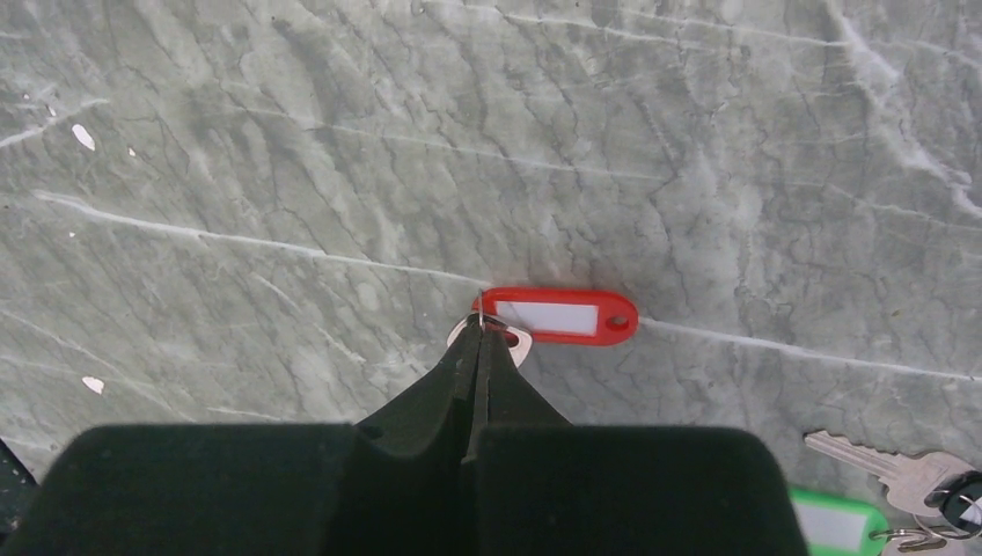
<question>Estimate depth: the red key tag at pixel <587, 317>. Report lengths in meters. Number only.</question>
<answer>0.147</answer>
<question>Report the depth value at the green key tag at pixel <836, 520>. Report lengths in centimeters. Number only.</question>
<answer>16.9</answer>
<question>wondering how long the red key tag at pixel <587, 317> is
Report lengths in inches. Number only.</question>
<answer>1.8</answer>
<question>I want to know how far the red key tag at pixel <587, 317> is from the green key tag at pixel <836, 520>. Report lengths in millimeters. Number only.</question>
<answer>116</answer>
